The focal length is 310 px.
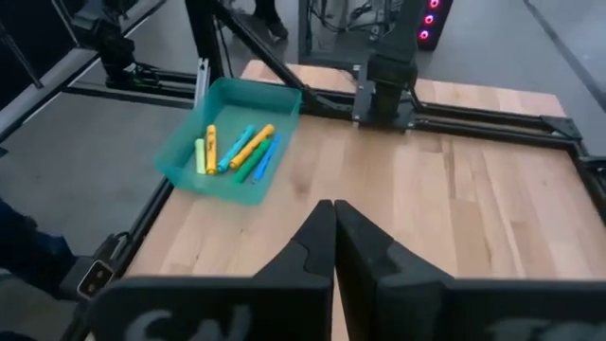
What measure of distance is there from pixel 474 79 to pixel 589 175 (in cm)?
205.5

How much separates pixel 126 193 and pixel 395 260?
1.754m

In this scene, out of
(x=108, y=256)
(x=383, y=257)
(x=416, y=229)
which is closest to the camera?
(x=383, y=257)

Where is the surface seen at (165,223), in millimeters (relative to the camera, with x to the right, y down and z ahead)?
(-224, 82, 498)

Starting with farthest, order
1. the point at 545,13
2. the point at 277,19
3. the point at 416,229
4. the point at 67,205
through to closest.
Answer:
the point at 545,13 → the point at 277,19 → the point at 67,205 → the point at 416,229

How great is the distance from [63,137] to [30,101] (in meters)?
0.484

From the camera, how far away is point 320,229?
82 mm

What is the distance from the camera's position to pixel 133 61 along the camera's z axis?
727 millimetres

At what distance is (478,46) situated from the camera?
2627 mm

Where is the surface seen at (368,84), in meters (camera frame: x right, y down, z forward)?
(0.147, -0.199, 0.702)

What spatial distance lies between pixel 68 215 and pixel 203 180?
1.380 metres

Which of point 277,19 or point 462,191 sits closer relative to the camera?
point 462,191

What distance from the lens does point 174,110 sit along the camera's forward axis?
80.20 inches

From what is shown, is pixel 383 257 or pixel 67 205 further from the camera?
pixel 67 205

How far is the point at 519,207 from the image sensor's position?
1.690 feet

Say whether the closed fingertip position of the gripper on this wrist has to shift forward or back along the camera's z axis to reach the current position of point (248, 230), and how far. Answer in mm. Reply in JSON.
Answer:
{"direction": "forward", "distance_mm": 380}

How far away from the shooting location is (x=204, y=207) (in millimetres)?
517

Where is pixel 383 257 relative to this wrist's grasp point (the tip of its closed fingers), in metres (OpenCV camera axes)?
(0.007, 0.000, -0.041)

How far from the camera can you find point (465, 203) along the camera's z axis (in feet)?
1.714

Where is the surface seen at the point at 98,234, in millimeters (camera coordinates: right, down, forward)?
(-937, 281, 1397)

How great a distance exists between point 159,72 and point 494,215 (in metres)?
0.782

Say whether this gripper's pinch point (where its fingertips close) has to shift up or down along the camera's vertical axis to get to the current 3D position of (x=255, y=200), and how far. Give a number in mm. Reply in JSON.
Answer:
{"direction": "down", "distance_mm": 27}

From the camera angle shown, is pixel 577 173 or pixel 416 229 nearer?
pixel 416 229

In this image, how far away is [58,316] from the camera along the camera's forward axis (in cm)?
103.4

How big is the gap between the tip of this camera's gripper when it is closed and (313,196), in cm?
42.4

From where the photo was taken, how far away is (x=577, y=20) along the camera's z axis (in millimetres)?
2958
